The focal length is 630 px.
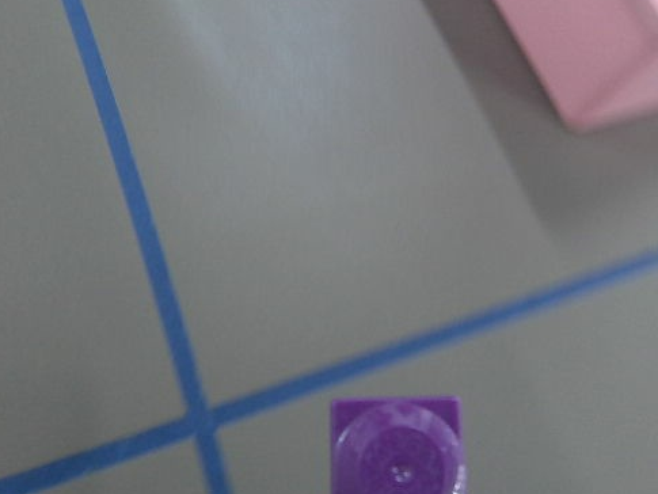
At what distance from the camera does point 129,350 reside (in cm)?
29.6

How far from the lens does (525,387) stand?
1.129ft

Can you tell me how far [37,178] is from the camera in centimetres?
31.8

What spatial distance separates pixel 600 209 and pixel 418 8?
0.610 ft

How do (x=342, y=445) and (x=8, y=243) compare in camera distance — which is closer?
(x=342, y=445)

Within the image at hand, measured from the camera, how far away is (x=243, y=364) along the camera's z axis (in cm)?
30.8

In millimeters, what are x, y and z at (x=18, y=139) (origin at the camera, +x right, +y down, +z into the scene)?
(-156, -54, 324)

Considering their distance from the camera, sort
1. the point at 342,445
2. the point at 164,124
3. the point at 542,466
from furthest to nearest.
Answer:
the point at 164,124, the point at 542,466, the point at 342,445

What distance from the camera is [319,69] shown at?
39.5 cm

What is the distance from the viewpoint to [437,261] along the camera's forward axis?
1.187ft

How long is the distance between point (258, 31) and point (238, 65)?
0.031 meters

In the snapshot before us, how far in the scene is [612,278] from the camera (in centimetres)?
39.2

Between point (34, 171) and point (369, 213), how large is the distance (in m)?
0.176

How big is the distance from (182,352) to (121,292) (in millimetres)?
41

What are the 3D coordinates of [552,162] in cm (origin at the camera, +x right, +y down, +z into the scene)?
(15.0, -5.7, 41.7)

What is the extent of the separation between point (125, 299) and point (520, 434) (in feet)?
0.704

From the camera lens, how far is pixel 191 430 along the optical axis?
0.289 meters

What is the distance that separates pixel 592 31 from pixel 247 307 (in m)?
0.268

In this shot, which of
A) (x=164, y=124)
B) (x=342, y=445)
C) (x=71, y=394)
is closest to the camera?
(x=342, y=445)

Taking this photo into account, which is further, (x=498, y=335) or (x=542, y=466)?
(x=498, y=335)

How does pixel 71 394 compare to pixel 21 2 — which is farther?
pixel 21 2

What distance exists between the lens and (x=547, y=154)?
418 mm

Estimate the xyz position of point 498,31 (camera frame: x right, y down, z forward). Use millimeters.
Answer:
(122, -155, 452)
